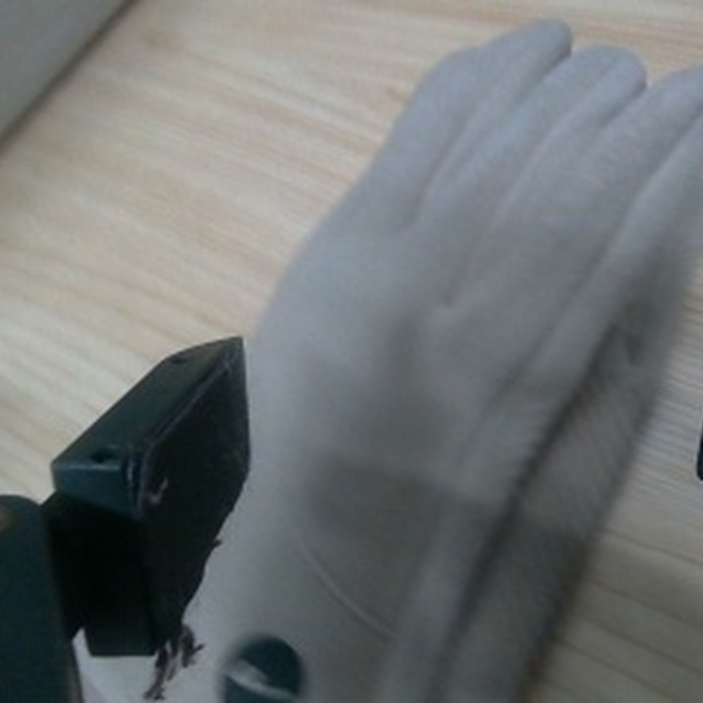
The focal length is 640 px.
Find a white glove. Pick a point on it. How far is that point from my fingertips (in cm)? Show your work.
Where the fingertips would meet: pixel (462, 388), depth ≈ 11.2 cm
White glove: pixel (458, 347), depth ≈ 15.6 cm
Forward = object depth − fingertip depth = 15.6 − 11.2 = 4.4 cm
Right of the fingertips ≈ 0.2 cm
Down from the fingertips ≈ -0.7 cm
Total distance = √(forward² + right² + down²) = √(4.4² + 0.2² + (-0.7)²) = 4.5 cm
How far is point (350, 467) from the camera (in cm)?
14.8
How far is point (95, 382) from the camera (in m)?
0.187
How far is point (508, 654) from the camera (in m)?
0.117
